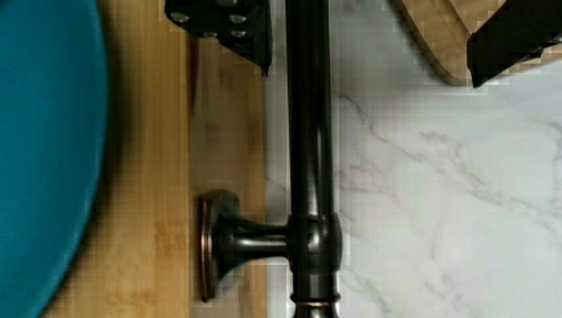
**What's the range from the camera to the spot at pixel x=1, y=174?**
178 mm

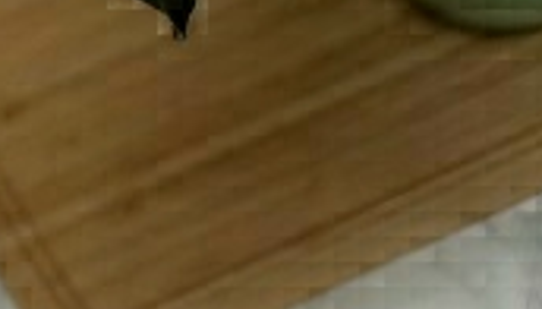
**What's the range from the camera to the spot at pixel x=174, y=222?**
400 mm

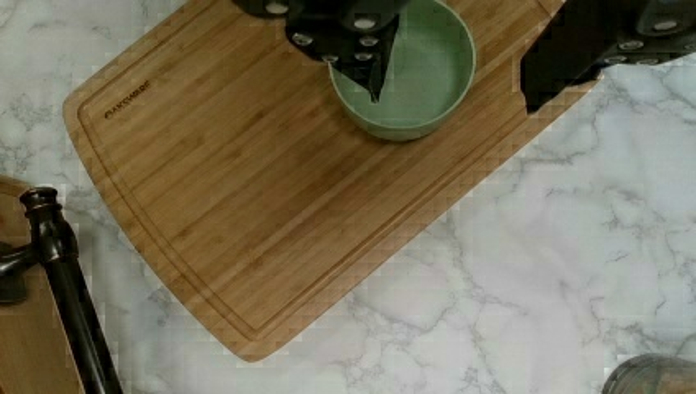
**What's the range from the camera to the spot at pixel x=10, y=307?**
364 mm

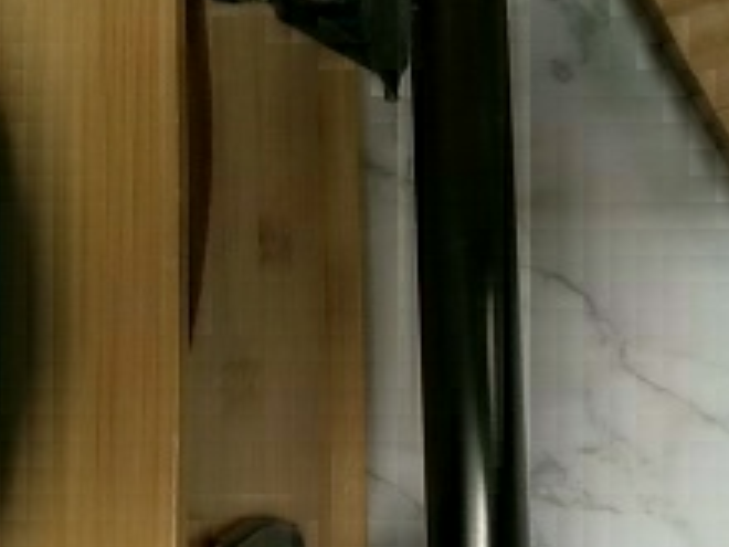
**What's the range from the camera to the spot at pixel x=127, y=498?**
177 mm

